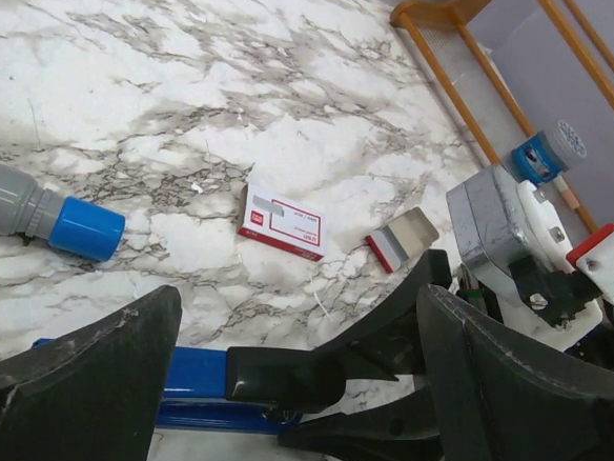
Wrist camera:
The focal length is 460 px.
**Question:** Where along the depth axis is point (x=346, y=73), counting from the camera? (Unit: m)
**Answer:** 0.501 metres

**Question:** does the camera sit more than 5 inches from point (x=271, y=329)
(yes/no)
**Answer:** Yes

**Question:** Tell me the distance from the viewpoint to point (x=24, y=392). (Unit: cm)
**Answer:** 7.1 centimetres

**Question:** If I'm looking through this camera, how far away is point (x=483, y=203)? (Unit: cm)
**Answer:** 16.3 centimetres

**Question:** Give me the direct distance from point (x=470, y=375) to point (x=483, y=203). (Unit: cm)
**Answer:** 8.1 centimetres

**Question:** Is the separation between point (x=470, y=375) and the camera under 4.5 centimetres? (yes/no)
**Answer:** No

